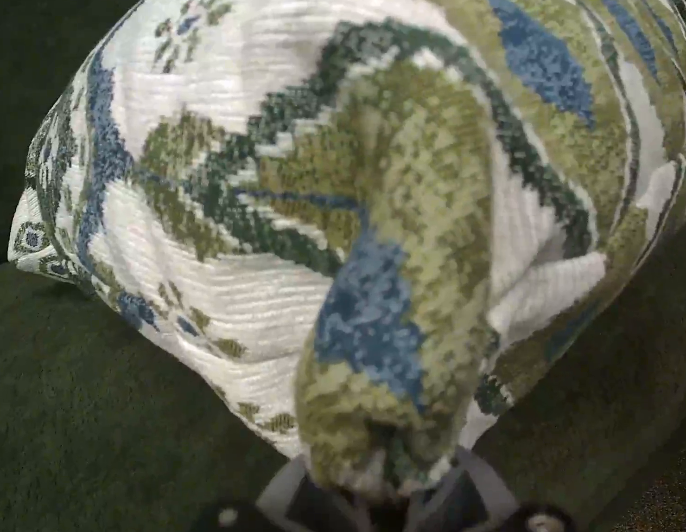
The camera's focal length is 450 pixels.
Q: Nearer to camera: the spot at (3, 378), or the spot at (402, 496)?
A: the spot at (402, 496)
Q: Depth check: which is nearer the camera, the spot at (54, 11) or the spot at (651, 330)?
A: the spot at (651, 330)
Q: Looking at this photo, what's the depth of the spot at (469, 342), in mm?
A: about 76 mm
